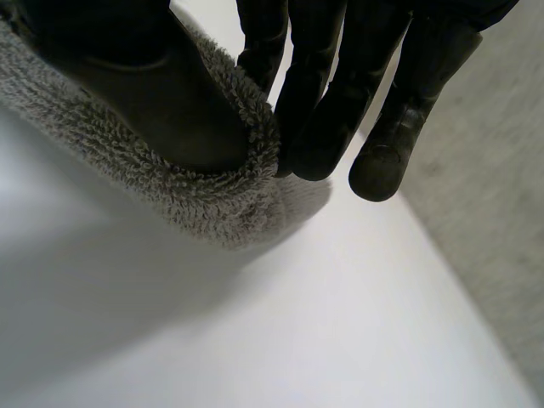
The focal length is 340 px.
If you measured straight from pixel (490, 208) to pixel (471, 243) with a ruler, what would you get?
1: 6.8cm
2: 10.4cm
Answer: 1
If you measured straight from pixel (426, 240) to pixel (339, 178) with a ruler, what would you get?
1: 22.6cm
2: 6.2cm
3: 11.9cm
Answer: 1
If you measured straight from pixel (476, 127) to pixel (447, 240) with a ruler, what would you get?
1: 20.0cm
2: 35.4cm
Answer: 1
depth from camera for pixel (471, 243)
1: 91.5cm
2: 57.6cm
3: 36.3cm
Answer: 2
Tell me the distance from the viewpoint to pixel (447, 240).
1: 59.6cm
2: 116.3cm
Answer: 1
